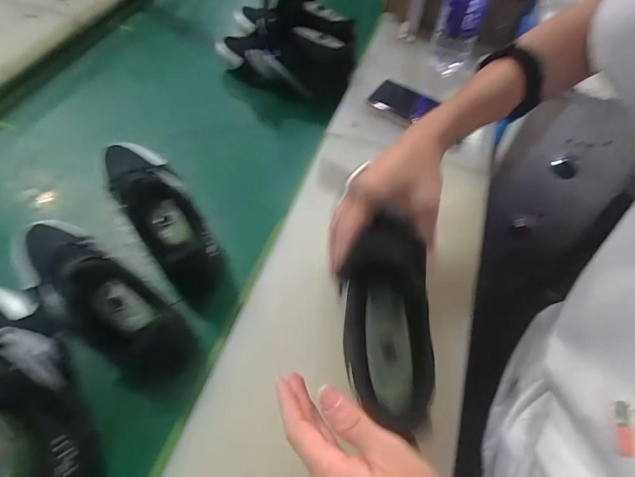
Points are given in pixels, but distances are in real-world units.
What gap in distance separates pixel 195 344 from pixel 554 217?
545 mm

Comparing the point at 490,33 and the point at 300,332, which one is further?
the point at 490,33

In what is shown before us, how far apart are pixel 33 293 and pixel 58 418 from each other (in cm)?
16.1

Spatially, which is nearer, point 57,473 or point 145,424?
point 57,473

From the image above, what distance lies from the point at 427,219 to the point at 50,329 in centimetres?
41.2

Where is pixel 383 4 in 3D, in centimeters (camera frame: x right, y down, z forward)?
(13.6, -47.9, 73.5)

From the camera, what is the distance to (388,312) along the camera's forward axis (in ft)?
0.869

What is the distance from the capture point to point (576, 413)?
11.51 inches

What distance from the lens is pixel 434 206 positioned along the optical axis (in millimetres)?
296

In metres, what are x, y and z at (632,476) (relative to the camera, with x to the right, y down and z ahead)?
(0.206, 0.155, 0.235)

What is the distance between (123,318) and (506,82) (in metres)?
0.410

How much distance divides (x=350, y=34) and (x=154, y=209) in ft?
1.599

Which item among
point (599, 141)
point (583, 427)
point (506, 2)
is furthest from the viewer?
point (506, 2)

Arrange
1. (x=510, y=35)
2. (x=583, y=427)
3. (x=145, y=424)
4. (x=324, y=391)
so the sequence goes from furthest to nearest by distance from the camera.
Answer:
1. (x=510, y=35)
2. (x=145, y=424)
3. (x=583, y=427)
4. (x=324, y=391)

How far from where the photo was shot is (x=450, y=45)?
22.77 inches

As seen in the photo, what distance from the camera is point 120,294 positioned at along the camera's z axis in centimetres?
33.9

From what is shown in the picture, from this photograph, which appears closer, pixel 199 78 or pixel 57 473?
pixel 57 473

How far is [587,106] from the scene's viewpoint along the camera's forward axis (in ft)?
1.463

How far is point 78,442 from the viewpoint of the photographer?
1.089 ft

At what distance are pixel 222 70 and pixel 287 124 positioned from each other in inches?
6.91

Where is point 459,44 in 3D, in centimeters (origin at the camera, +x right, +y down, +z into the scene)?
(22.9, -31.3, 57.9)

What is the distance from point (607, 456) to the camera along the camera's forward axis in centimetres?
25.4

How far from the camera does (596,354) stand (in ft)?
0.945
